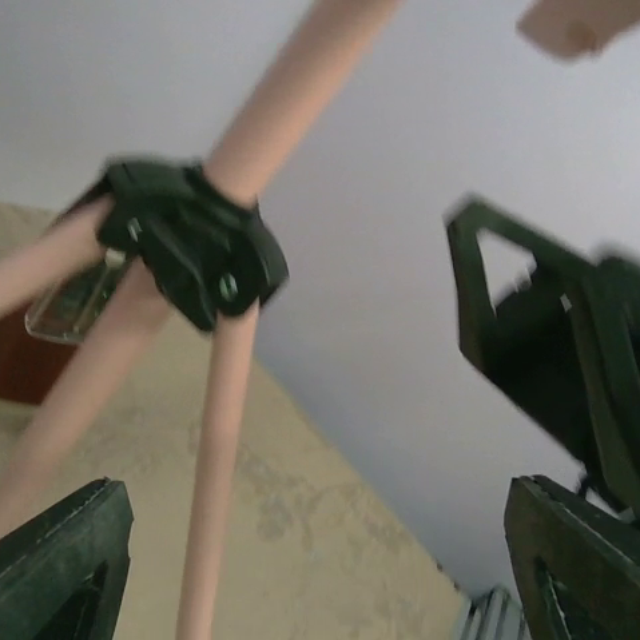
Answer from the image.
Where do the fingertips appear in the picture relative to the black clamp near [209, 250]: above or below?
The fingertips appear below the black clamp near [209, 250] in the picture.
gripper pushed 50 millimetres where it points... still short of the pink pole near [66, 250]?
yes
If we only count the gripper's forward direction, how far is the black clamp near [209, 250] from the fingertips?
The black clamp near [209, 250]: 7.7 centimetres.
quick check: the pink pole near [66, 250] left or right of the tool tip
Pretty sure it's left.
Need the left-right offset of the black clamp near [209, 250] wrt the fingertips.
Roughly 3.2 centimetres left for the black clamp near [209, 250].
